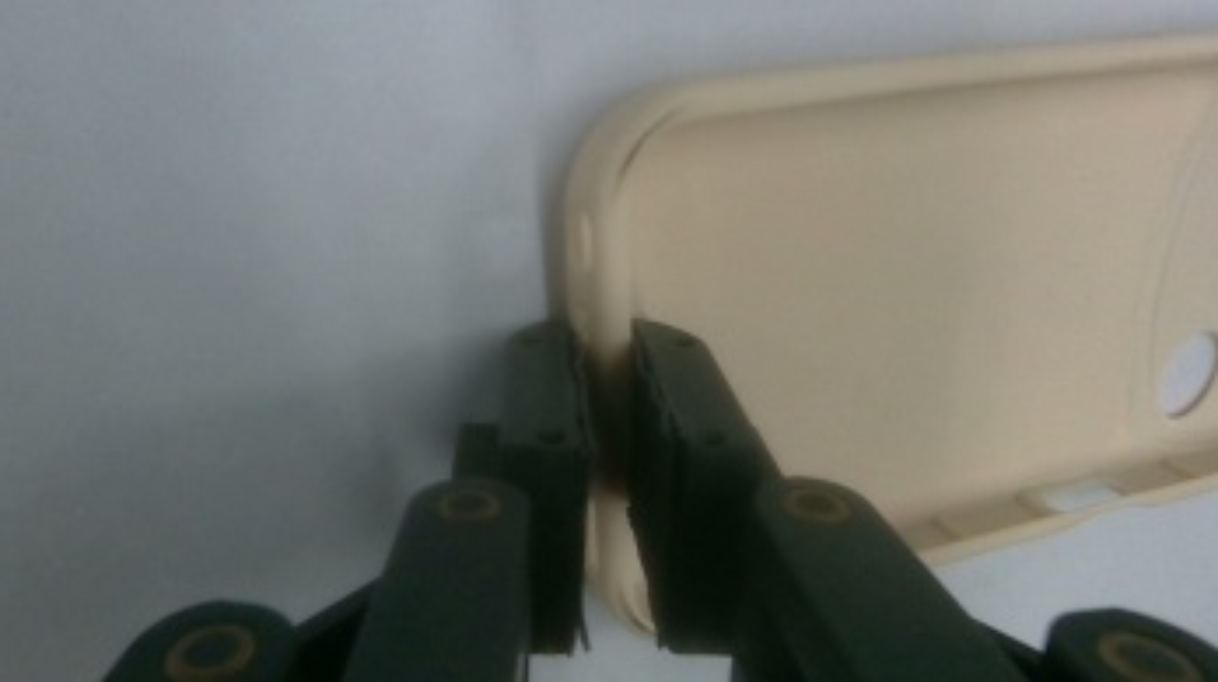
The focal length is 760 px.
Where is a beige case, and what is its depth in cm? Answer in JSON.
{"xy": [946, 239], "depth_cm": 11.5}
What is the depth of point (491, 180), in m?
0.097
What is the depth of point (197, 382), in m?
0.094
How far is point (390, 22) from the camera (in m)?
0.088
